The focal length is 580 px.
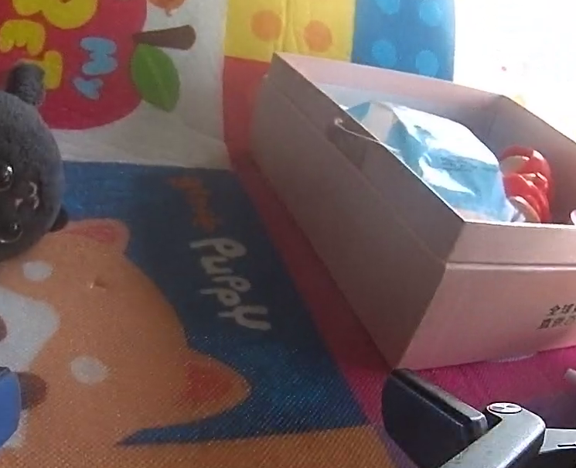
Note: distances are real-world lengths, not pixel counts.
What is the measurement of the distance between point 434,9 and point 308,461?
389mm

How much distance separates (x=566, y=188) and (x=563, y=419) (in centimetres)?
19.3

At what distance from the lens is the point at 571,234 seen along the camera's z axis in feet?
0.713

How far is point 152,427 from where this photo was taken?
0.556 feet

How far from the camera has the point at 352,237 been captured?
0.253 meters

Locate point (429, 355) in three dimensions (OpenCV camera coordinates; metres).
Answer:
(0.057, 0.048, 0.223)

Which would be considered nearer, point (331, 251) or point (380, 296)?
point (380, 296)

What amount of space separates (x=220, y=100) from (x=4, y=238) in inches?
8.37

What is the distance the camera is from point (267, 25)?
0.387 metres

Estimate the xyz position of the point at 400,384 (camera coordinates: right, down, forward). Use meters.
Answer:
(0.026, 0.034, 0.128)

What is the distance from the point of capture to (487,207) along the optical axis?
0.885ft

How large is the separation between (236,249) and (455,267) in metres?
0.109

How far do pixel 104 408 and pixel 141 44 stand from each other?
0.257m

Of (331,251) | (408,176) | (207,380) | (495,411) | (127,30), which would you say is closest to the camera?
(495,411)

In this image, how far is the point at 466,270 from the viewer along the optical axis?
0.203 meters

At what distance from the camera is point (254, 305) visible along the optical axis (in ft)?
0.775

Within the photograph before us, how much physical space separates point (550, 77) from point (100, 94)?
0.411 metres

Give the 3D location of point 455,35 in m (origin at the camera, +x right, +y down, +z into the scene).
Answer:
(0.145, -0.164, 0.454)

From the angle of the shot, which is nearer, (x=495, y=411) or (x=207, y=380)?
(x=495, y=411)

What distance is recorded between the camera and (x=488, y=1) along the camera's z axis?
47.3 centimetres

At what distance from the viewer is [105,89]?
0.339 m

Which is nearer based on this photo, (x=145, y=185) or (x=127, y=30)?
(x=145, y=185)

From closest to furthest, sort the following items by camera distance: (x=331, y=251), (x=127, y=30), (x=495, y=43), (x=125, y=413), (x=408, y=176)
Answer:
(x=125, y=413) < (x=408, y=176) < (x=331, y=251) < (x=127, y=30) < (x=495, y=43)
